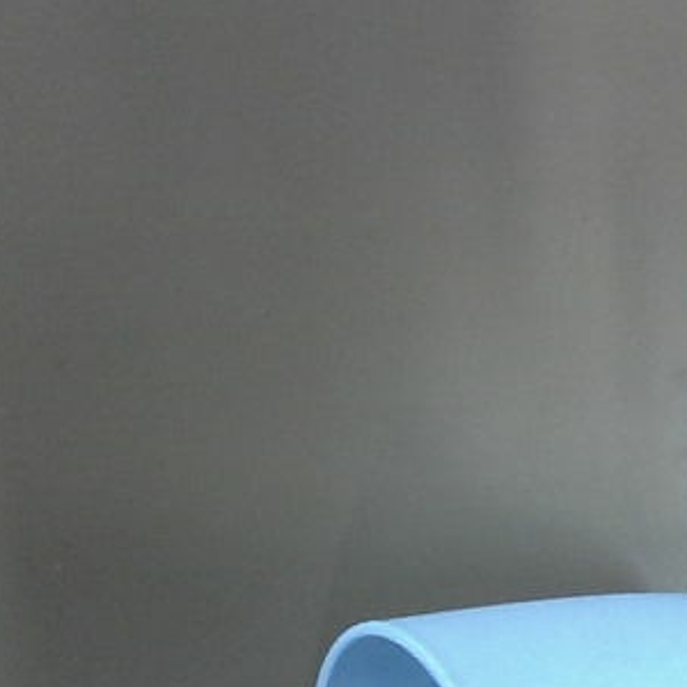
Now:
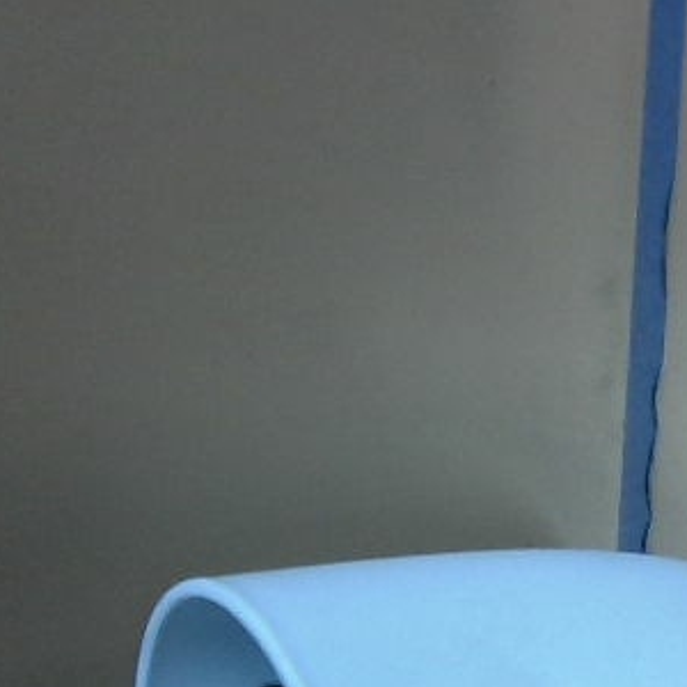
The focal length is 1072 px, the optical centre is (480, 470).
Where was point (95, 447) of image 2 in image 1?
[283, 519]
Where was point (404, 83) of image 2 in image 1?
[514, 222]
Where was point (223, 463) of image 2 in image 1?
[378, 529]
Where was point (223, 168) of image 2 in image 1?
[378, 298]
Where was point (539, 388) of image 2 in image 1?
[628, 459]
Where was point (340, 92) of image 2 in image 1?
[465, 233]
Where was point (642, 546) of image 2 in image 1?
out of view
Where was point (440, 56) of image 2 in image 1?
[542, 199]
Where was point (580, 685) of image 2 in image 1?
out of view
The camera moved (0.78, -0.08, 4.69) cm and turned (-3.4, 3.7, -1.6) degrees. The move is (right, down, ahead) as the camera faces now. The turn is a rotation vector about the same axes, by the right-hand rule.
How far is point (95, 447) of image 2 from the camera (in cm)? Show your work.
Same point in image 1: (283, 519)
Lens distortion: small
Without the rotation = (283, 519) rotated by (3.4, -3.7, 1.6) degrees = (210, 449)
Shift in x = 210 - 95 = 115 px
Pixels from centre = 210 - 480 = -270 px
Depth = (focal length × move right - pixels from centre × move ahead) / shift = (1072 × 0.78 - (-270) × 4.69) / 115 = (836.16 - (-1266.3)) / 115 = 2102.46 / 115 = 18.3 cm
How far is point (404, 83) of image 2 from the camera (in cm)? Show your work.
Same point in image 1: (514, 222)
Lens distortion: small
Without the rotation = (514, 222) rotated by (3.4, -3.7, 1.6) degrees = (453, 154)
Shift in y = 154 - 83 = 71 px
Pixels from centre = 154 - 470 = -316 px
Depth = (focal length × move down - pixels from centre × move ahead) / shift = (1072 × (-0.08) - (-316) × 4.69) / 71 = (-85.76 - (-1482.04)) / 71 = 1396.28 / 71 = 19.7 cm
